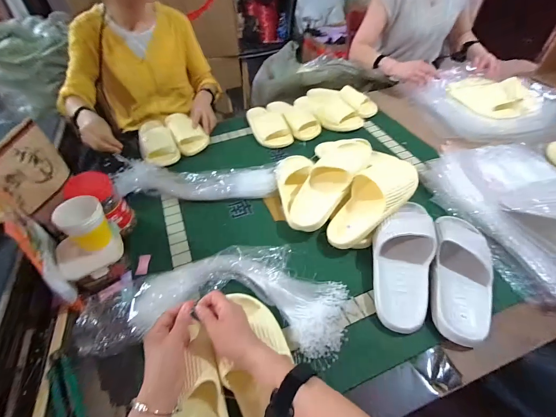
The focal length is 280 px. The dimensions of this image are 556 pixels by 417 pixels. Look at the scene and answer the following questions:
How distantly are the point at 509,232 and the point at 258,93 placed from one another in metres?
0.900

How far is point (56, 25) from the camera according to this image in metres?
1.617

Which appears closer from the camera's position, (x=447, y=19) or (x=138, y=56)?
(x=138, y=56)

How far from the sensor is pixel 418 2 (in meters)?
1.071

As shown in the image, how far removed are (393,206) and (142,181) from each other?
62.4 cm

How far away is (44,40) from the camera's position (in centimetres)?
158.6

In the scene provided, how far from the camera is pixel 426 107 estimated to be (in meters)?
1.006

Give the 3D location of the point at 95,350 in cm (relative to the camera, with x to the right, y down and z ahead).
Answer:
(-29.4, 22.8, 44.5)

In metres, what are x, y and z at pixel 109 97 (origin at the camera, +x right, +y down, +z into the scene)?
(-0.622, -0.408, 1.020)

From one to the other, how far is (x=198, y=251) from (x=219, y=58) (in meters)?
1.689

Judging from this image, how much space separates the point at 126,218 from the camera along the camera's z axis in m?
0.622

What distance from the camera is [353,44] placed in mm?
1164

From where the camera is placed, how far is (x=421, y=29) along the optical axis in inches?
44.22

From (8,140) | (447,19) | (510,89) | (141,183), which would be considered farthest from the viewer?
(447,19)

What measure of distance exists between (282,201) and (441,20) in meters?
1.104

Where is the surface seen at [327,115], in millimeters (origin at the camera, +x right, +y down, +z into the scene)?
(161, -306, 911)

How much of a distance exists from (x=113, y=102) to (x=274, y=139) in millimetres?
646

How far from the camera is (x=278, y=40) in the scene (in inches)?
90.63

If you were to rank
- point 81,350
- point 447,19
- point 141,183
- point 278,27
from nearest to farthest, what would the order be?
point 81,350, point 141,183, point 447,19, point 278,27

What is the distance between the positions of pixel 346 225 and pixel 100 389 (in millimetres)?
513

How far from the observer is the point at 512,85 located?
2.886ft

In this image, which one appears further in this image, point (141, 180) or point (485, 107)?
point (485, 107)

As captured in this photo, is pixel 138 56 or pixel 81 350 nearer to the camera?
pixel 81 350
